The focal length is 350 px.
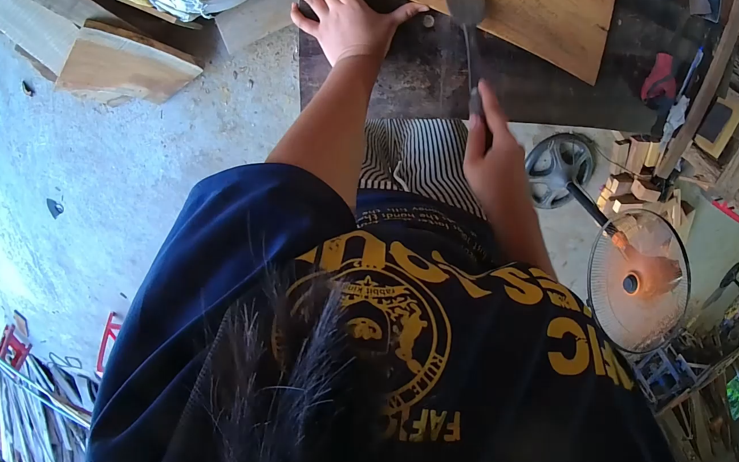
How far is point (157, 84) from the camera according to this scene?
982mm

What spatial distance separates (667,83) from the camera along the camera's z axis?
396 mm

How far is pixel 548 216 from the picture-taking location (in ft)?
5.324

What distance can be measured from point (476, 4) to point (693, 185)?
2.327 m

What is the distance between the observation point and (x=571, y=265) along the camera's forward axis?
187.5 centimetres

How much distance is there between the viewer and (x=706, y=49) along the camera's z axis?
0.369 m

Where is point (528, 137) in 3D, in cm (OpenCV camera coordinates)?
(65.9, -38.6, 131.7)

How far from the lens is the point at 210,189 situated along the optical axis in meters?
0.243

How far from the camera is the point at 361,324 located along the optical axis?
154mm

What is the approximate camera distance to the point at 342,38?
1.220 ft

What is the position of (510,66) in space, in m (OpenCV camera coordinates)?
(0.197, -0.236, 0.432)

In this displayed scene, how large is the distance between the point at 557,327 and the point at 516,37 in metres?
0.384

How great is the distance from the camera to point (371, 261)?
0.184 metres

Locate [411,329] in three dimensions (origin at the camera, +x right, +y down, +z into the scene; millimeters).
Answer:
(19, 46, 158)

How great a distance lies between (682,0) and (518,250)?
1.883 feet

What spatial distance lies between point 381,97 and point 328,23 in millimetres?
131

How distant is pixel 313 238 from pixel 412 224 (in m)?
0.168

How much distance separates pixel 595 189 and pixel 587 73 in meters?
1.374
